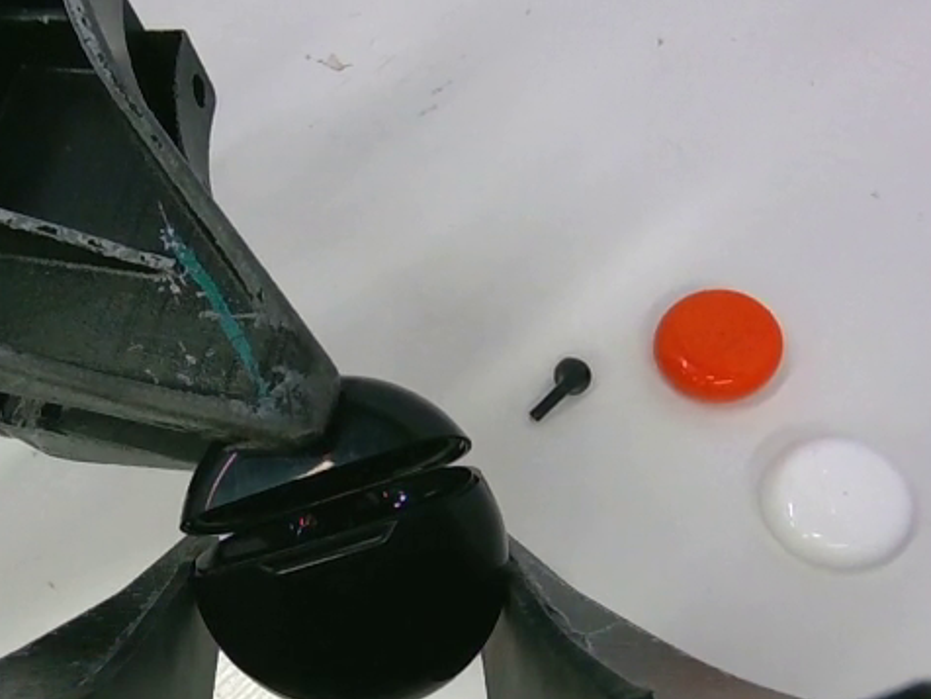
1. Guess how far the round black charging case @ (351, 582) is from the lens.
I'd estimate 11.2 centimeters.
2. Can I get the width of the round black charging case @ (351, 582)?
About 4.7 centimeters.
